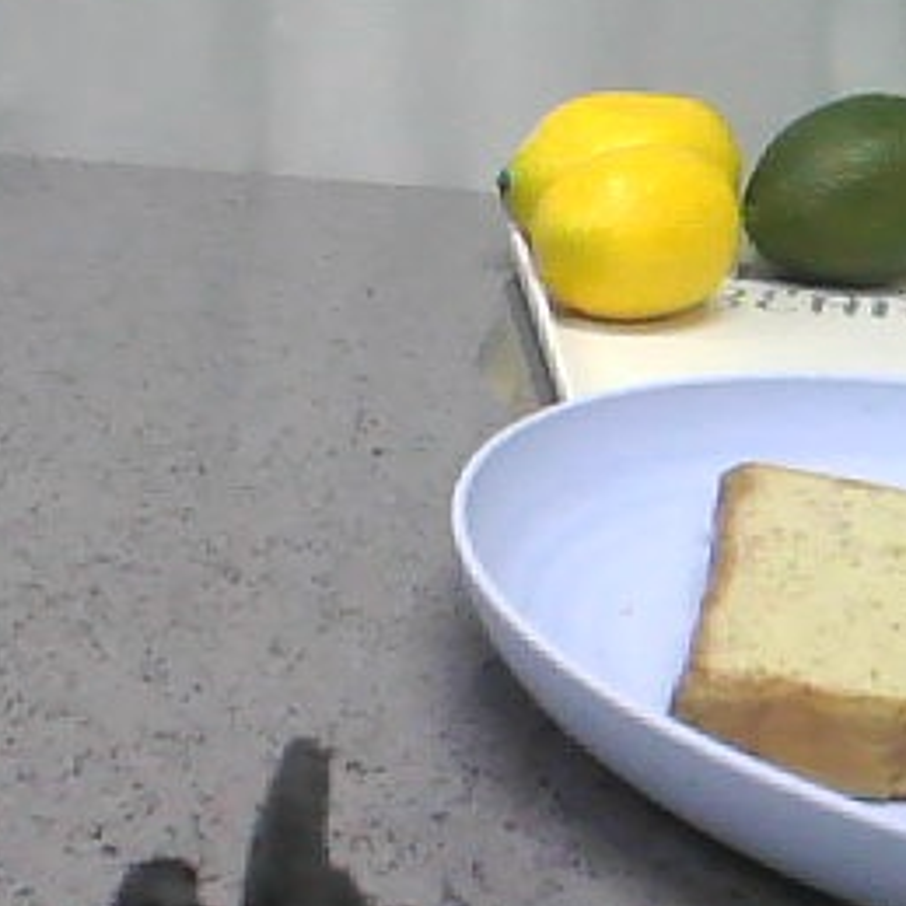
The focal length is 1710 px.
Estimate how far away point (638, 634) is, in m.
0.35
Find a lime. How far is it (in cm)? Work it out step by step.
Location: (865, 187)
Endpoints: (832, 102), (891, 278)
Span in the image = √((891 - 832)² + (278 - 102)²) = 186 px
True span ≈ 6.6 cm
Depth = focal length × true span / span in the image = 1710 × 6.6 / 186 = 60.7 cm
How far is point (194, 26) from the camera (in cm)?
74.6
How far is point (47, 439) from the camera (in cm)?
44.4
